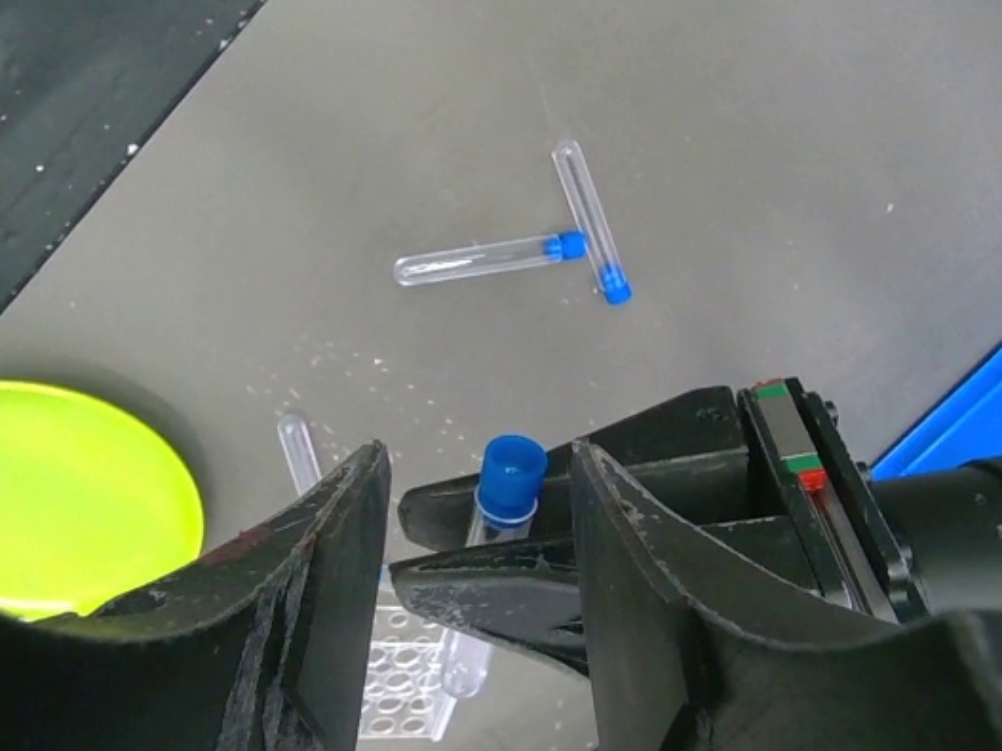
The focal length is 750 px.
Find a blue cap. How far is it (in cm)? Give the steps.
Location: (518, 462)
Opposite edges: (501, 526), (521, 437)
Size in pixels = sqrt((521 - 501)^2 + (526 - 437)^2) = 91 px
Physical size ≈ 1.9 cm
Depth = focal length * physical size / size in pixels = 750 * 1.9 / 91 = 15.7 cm
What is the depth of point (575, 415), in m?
0.402
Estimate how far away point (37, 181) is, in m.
0.278
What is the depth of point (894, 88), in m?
0.361
